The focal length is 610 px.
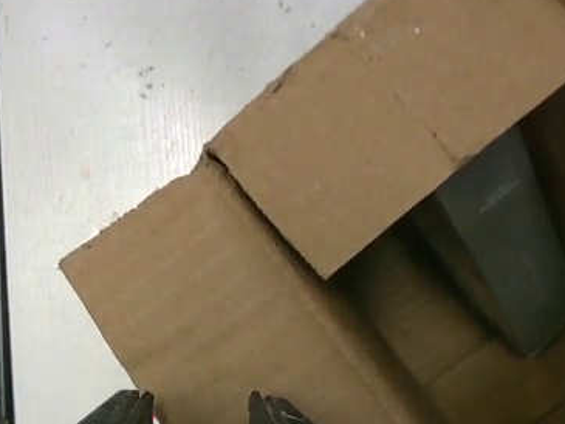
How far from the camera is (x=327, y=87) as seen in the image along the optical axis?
0.569 ft

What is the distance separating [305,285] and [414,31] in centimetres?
7.6

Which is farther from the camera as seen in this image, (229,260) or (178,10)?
(178,10)

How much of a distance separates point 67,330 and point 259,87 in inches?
8.19

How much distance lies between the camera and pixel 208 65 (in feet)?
1.318

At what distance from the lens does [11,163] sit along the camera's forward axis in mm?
420

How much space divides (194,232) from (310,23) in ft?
0.865

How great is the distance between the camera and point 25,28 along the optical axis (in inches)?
16.86

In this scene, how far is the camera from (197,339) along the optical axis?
158 millimetres

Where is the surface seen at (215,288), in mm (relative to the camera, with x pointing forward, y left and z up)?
(161, 18, -20)

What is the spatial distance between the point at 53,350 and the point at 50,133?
0.153 meters

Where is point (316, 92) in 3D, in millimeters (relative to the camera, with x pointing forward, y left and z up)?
(173, -9, 33)

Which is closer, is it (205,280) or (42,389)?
(205,280)

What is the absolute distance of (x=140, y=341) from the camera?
0.522 feet

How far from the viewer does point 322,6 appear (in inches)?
15.47

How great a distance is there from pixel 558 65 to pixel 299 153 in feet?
0.232

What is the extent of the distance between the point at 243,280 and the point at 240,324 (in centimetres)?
1.1

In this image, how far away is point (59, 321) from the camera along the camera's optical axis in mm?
403

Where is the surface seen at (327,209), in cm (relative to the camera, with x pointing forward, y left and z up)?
(16.6, -1.1, 0.1)

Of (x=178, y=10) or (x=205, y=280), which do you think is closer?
(x=205, y=280)

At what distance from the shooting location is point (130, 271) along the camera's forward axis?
0.163 metres
